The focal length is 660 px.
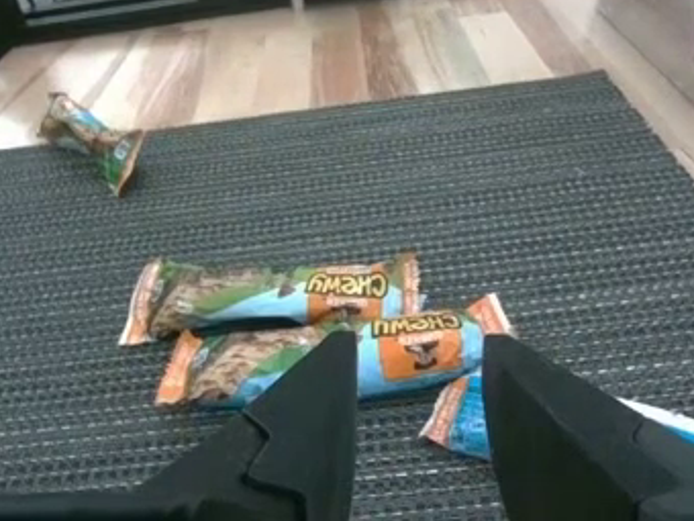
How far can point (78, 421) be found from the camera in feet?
0.888

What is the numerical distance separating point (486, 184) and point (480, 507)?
197 millimetres

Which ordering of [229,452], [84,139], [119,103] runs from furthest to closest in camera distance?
[119,103] → [84,139] → [229,452]

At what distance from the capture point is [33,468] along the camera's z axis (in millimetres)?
255

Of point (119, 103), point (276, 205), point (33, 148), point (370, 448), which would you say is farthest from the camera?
point (119, 103)

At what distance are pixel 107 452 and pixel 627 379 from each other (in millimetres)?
199

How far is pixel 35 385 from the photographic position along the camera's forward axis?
0.290m

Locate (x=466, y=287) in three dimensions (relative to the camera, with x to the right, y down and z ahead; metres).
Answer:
(0.054, 0.012, 0.302)

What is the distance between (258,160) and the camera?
0.427 meters

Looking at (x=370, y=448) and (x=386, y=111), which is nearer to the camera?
(x=370, y=448)

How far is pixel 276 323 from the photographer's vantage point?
285 millimetres

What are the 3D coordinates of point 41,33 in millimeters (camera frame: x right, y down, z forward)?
(-326, -242, 708)

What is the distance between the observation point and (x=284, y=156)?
42.7 cm

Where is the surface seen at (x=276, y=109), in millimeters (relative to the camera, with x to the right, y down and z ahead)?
(-52, -112, 490)

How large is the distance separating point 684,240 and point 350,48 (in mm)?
353

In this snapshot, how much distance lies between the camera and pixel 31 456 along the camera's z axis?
260 millimetres

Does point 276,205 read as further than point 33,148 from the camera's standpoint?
No

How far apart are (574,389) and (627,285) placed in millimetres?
226

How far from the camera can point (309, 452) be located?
68 millimetres

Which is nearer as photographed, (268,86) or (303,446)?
(303,446)

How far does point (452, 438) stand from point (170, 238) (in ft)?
0.677

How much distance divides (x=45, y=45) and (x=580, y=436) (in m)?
0.760

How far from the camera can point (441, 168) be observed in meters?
0.388
